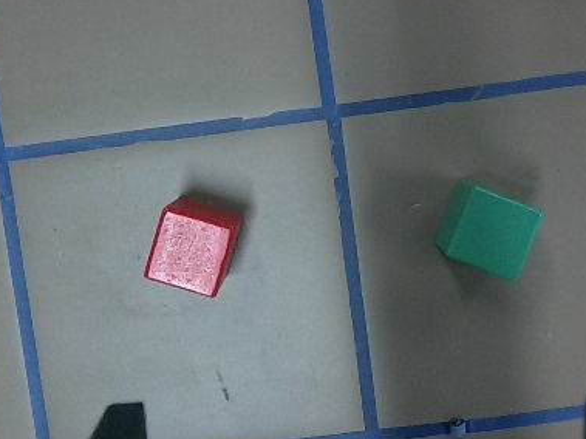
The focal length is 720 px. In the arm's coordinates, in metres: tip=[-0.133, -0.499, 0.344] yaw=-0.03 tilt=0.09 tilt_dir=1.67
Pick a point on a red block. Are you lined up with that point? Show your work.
Red block: pixel (195, 240)
Going straight down, the gripper lands at: (332, 225)
Gap right in the picture ≈ -0.089 m
Gap up in the picture ≈ -0.003 m
Picture right, in the arm's axes = (cos(yaw), sin(yaw)) = (cos(-0.03), sin(-0.03)) = (1.000, -0.030)
Picture up, in the arm's axes = (-sin(yaw), cos(yaw)) = (0.030, 1.000)
Move = gap right × picture right + gap up × picture up = -0.089 × (1.000, -0.030) + (-0.003) × (0.030, 1.000) = (-0.089, 0.000) m
Goal = tip + move = (-0.133, -0.499) + (-0.089, 0.000) = (-0.222, -0.499) m
Length of the move = √((-0.089)² + 0.000²) = 0.089 m
Lined up (within 0.02 m)? 0.089 ≥ 0.02, so no
